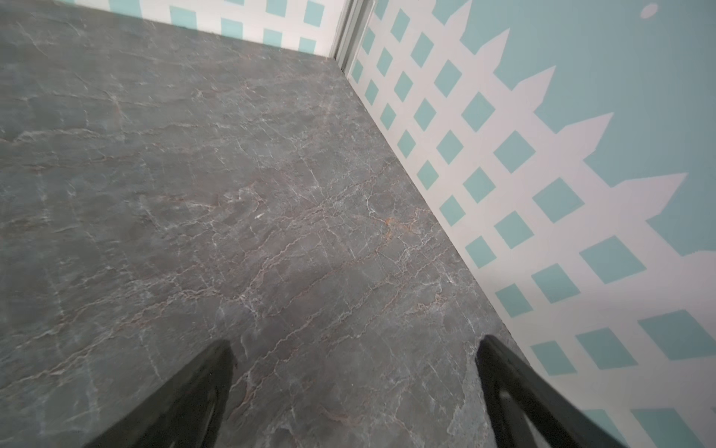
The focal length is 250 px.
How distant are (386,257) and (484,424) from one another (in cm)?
13.9

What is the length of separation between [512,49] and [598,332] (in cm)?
26.7

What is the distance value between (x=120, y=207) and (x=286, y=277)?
0.12 m

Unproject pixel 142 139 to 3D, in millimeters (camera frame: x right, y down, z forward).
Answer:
(-175, -60, 209)

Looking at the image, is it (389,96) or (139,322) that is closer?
(139,322)

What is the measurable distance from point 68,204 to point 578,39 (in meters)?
0.41

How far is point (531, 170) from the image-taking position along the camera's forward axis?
10.10 inches

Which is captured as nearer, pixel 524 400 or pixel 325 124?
pixel 524 400

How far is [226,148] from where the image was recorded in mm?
240

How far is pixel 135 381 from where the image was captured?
5.11 inches

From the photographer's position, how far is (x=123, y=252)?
0.524 ft

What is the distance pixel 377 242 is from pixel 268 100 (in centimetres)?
20.9

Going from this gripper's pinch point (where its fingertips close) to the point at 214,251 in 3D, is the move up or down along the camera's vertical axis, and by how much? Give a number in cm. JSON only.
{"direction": "up", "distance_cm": 2.8}

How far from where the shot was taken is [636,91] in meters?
0.19

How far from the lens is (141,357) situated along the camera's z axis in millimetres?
136

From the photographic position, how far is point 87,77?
0.22 meters

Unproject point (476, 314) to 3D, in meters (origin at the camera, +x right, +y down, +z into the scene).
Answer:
(0.121, 0.089, 0.246)

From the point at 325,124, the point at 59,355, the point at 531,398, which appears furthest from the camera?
the point at 325,124

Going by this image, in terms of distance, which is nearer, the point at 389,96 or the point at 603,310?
the point at 603,310

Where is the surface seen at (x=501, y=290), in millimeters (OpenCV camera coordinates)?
(176, 81, 296)

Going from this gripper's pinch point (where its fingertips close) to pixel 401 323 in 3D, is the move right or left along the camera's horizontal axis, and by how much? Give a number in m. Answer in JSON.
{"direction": "right", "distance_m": 0.040}

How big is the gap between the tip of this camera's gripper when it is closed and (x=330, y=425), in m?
0.09

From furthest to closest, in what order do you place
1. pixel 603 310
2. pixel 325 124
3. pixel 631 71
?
pixel 325 124, pixel 603 310, pixel 631 71

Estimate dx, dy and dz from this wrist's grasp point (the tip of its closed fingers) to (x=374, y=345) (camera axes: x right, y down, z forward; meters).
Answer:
(0.016, 0.039, 0.094)

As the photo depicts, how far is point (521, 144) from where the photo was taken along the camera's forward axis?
261 millimetres

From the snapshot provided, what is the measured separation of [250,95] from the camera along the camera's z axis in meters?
0.30

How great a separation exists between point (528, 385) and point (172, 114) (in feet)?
1.00
